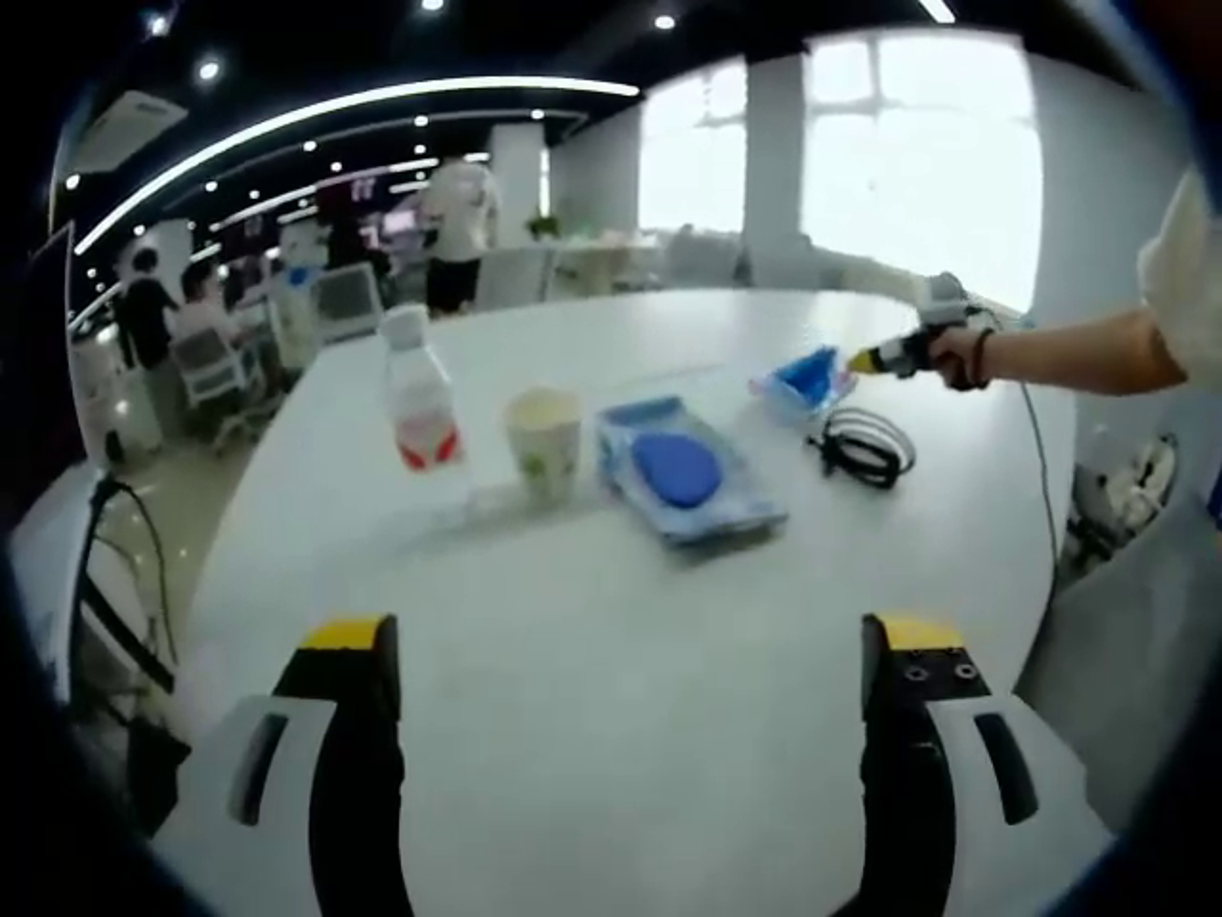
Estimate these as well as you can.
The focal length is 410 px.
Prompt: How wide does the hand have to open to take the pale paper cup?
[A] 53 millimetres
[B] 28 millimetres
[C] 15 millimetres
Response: A

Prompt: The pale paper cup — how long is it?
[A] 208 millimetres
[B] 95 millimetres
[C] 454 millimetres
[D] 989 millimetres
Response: B

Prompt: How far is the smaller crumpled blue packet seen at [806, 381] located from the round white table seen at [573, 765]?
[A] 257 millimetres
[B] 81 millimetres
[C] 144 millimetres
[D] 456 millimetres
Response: D

